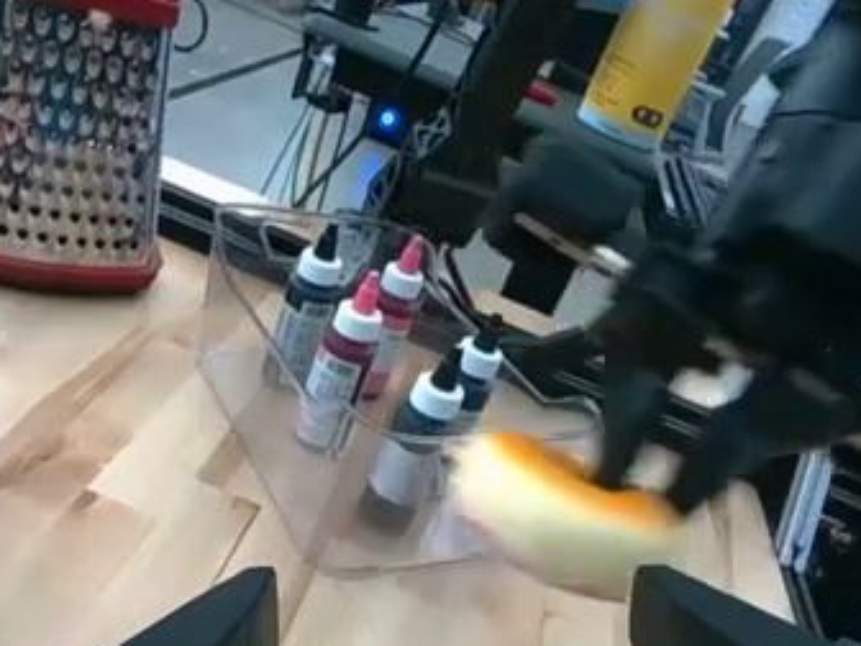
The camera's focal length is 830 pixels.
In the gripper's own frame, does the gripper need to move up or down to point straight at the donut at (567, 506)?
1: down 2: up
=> 1: down
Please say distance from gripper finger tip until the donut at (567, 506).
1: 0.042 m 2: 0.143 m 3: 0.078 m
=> 2: 0.143 m
